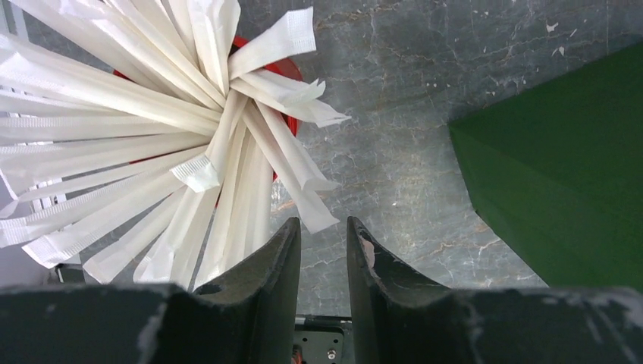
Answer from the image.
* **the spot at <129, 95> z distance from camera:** 163 mm
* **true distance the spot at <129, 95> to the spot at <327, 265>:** 291 mm
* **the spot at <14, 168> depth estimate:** 133 mm
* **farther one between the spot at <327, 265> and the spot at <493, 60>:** The spot at <327, 265>
